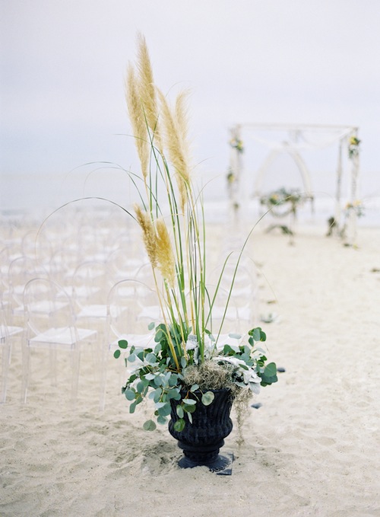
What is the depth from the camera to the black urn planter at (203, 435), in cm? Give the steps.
Edge pixels: (217, 390), (217, 471)
Real span across the line of sight ≈ 33.9 cm
Span in the image = 471 - 390 = 81 px
Focal length ≈ 510 px
Depth = focal length * real span / span in the image = 510 * 33.9 / 81 = 213.4 cm
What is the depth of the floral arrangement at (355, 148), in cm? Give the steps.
Edge pixels: (354, 135), (351, 159)
Real span across the line of sight ≈ 42.2 cm
Span in the image = sqrt((354 - 351)^2 + (159 - 135)^2) = 24 px
Depth = focal length * real span / span in the image = 510 * 42.2 / 24 = 896.8 cm
